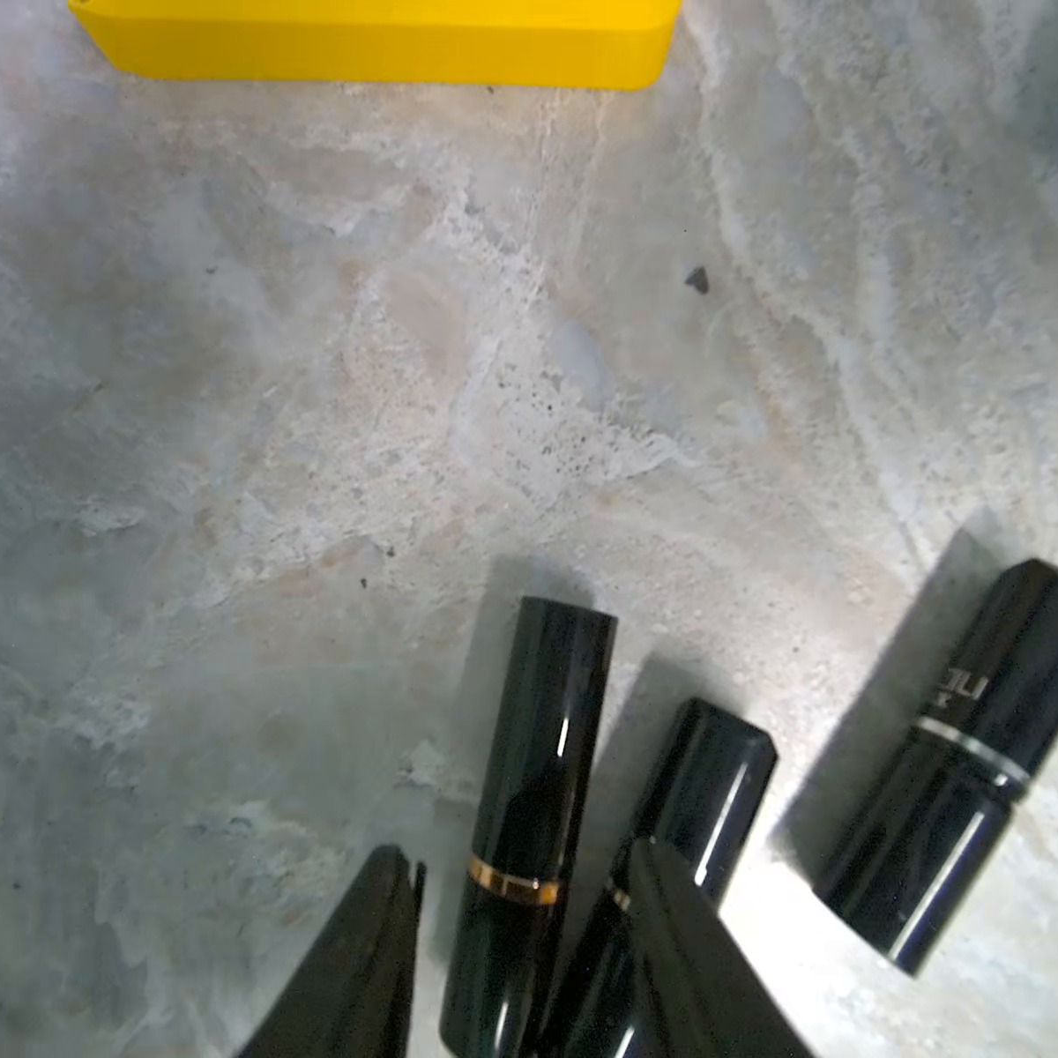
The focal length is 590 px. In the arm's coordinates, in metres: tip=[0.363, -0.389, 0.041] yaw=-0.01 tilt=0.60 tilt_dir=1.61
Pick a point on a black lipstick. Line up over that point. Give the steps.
Black lipstick: at (924, 831)
Going straight down, the gripper lands at: (525, 842)
Error right in the image ~ 0.074 m
Error up in the image ~ 0.002 m
Image right, in the arm's axes = (cos(yaw), sin(yaw)) = (cos(-0.01), sin(-0.01)) = (1.000, -0.010)
Image up, in the arm's axes = (-sin(yaw), cos(yaw)) = (0.010, 1.000)
Move = error right * image right + error up * image up = 0.074 * (1.000, -0.010) + 0.002 * (0.010, 1.000) = (0.074, 0.001) m
New position = tip + move = (0.363, -0.389) + (0.074, 0.001) = (0.437, -0.388) m
Length of the move = sqrt(0.074**2 + 0.001**2) = 0.074 m
Already lined up (within 0.02 m)? 0.074 >= 0.02, so no
